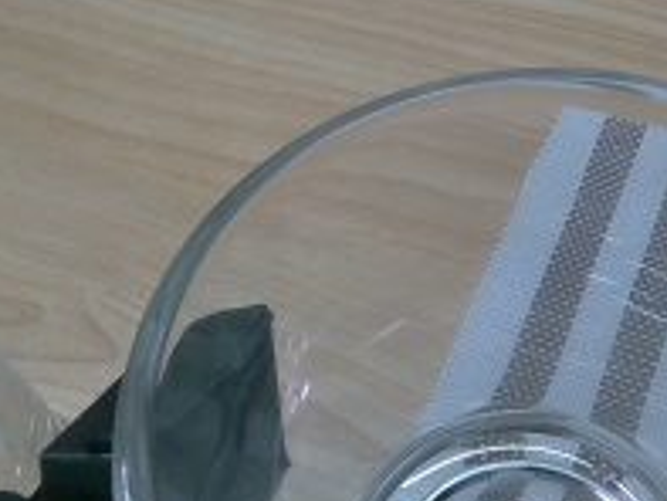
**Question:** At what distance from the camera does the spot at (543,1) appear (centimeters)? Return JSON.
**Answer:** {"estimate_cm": 24.6}

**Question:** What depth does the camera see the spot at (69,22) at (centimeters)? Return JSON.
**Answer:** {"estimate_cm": 27.3}

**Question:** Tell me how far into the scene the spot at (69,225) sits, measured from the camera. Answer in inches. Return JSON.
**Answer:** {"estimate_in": 8.5}

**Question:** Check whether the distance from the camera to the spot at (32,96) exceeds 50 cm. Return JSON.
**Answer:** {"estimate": false}

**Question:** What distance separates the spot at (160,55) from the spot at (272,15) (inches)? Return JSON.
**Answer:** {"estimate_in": 1.5}

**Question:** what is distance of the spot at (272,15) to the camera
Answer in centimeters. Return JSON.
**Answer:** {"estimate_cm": 26.0}

